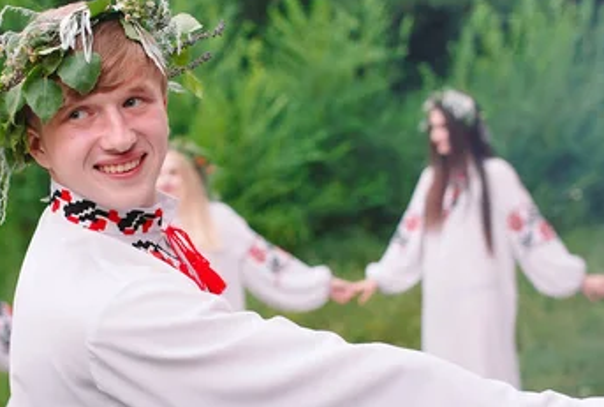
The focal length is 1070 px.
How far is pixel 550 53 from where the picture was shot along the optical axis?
11528mm

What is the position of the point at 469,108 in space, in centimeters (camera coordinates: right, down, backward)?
(85, -48, -555)

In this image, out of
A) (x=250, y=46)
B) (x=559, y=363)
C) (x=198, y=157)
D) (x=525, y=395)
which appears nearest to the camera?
(x=525, y=395)

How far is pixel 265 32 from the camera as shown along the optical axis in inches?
495

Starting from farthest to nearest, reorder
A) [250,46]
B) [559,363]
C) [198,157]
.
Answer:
[250,46]
[559,363]
[198,157]

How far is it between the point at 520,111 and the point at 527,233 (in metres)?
6.24

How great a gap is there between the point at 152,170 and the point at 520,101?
400 inches

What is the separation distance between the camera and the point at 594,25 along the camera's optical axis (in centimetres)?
1199

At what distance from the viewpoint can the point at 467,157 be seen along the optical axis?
217 inches

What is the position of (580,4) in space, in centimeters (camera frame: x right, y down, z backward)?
(299, -214, -1183)

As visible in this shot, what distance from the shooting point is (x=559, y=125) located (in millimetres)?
11690

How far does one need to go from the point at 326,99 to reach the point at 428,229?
6.24 metres

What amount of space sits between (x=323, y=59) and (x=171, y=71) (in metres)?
9.77

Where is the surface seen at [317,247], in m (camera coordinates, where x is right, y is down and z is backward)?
(0.17, 0.47, -11.29)

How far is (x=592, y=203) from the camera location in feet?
38.2

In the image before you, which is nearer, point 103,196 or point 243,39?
point 103,196

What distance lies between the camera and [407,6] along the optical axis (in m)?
12.4

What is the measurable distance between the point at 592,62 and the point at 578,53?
0.62ft

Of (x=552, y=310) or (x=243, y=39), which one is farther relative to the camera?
(x=243, y=39)

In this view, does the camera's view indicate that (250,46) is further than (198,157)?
Yes

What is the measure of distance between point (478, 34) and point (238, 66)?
2754 millimetres

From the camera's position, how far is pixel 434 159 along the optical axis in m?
5.58

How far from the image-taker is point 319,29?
11.8 m
